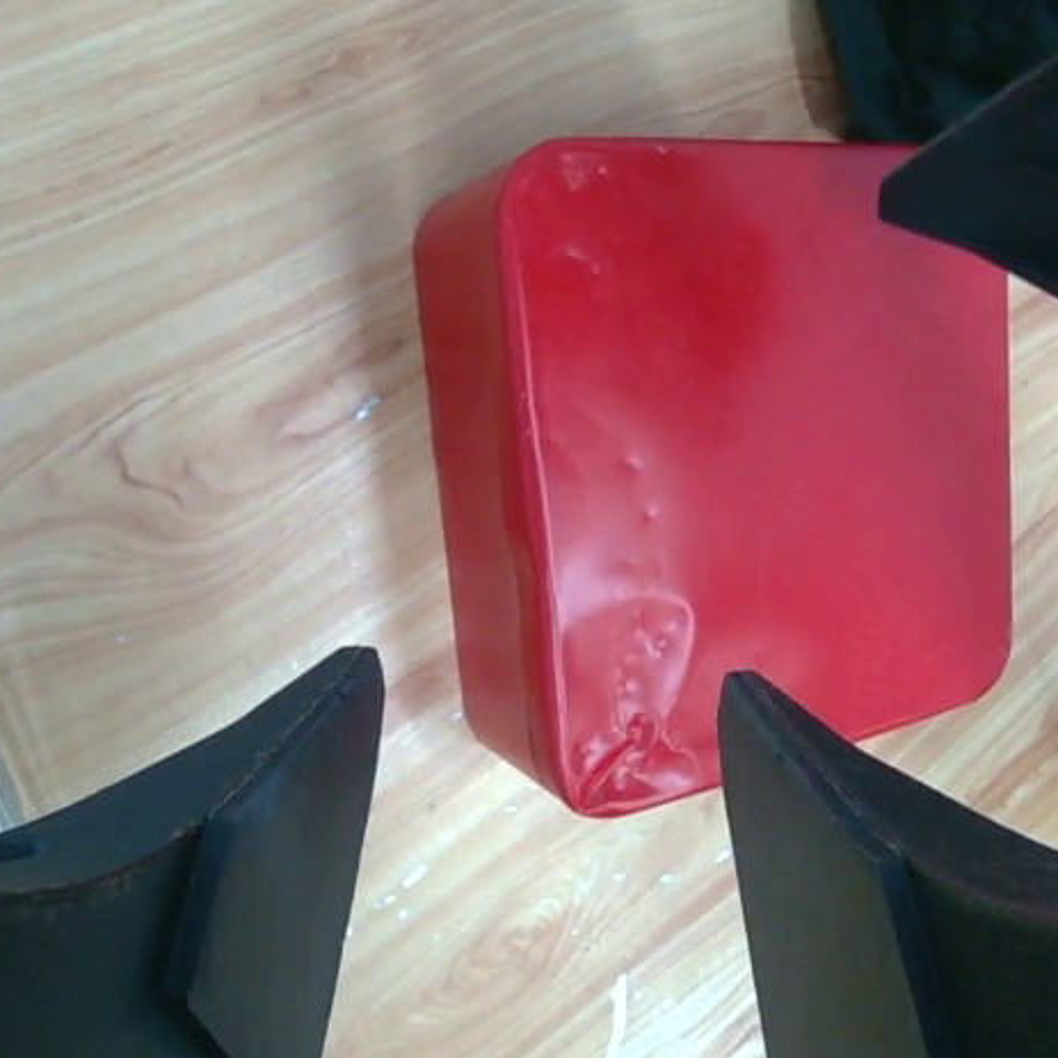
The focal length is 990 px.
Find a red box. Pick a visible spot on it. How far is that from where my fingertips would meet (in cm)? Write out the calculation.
Where the fingertips would meet: at (547, 682), depth: about 14.9 cm
Red box: at (718, 353), depth: about 27.1 cm
Forward = object depth - fingertip depth = 27.1 - 14.9 = 12.2 cm
Right of the fingertips: about 4.6 cm
Down from the fingertips: about -7.5 cm
Total distance = sqrt(forward^2 + right^2 + down^2) = sqrt(12.2^2 + 4.6^2 + (-7.5)^2) = 15.0 cm
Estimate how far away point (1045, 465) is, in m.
0.441
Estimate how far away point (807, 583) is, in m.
0.295
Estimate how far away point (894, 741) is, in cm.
41.8
